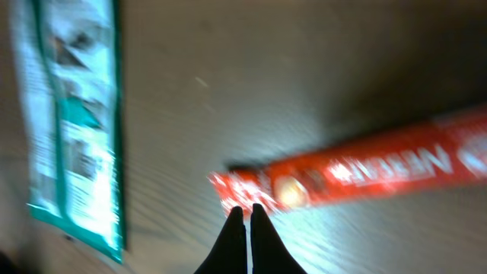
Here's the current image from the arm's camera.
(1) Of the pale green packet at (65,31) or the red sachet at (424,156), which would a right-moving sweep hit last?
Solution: the red sachet
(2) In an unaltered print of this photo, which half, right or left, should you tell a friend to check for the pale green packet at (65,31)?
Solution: left
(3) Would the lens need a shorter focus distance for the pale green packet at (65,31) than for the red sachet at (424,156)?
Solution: no
